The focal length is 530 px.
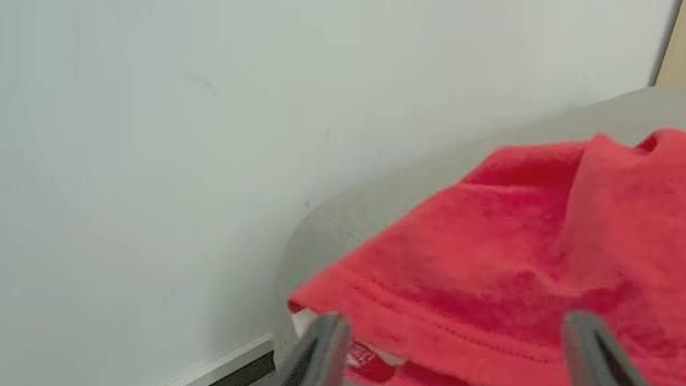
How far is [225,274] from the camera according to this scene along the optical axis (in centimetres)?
72.4

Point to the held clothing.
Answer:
(574, 242)

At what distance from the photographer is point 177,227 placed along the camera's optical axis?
0.65 m

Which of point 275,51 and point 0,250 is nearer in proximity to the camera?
point 0,250

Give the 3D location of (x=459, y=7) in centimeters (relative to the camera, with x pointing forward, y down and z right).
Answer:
(86.0, -28.6, 18.3)

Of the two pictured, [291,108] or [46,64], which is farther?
[291,108]

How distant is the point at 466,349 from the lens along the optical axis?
0.14 metres

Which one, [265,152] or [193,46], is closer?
[193,46]

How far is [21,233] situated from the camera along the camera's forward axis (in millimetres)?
544

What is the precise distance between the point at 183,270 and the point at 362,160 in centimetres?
30.4

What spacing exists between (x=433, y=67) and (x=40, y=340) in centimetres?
63.7

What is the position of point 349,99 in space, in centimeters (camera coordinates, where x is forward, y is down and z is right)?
(76.8, -12.5, 1.3)

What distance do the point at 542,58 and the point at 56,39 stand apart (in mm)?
879

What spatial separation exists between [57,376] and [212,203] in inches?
9.95

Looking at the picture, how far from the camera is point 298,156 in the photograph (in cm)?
74.1

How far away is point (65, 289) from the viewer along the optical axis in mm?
589

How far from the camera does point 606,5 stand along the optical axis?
47.69 inches

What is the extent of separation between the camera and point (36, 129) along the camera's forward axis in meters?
0.53
